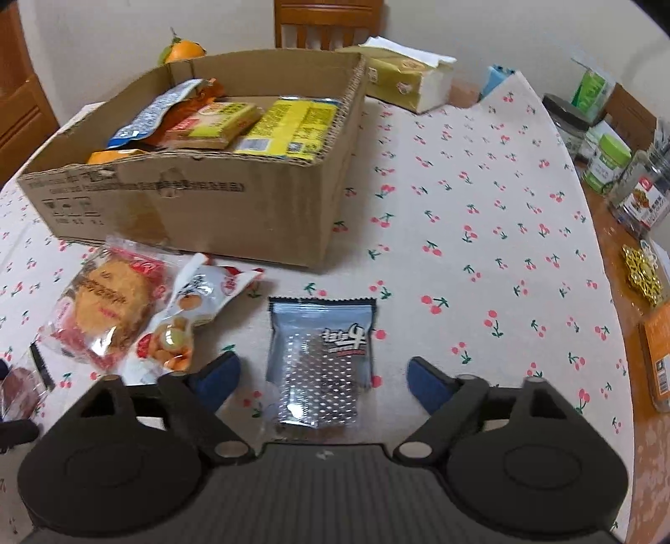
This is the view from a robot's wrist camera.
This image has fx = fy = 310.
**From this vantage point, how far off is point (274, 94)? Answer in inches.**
12.6 inches

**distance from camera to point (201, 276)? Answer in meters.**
0.169 meters

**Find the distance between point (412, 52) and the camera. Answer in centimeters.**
34.0 centimeters

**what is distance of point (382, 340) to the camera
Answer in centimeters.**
16.9 centimeters

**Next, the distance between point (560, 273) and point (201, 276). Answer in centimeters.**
26.3 centimeters

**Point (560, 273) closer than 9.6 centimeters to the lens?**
No

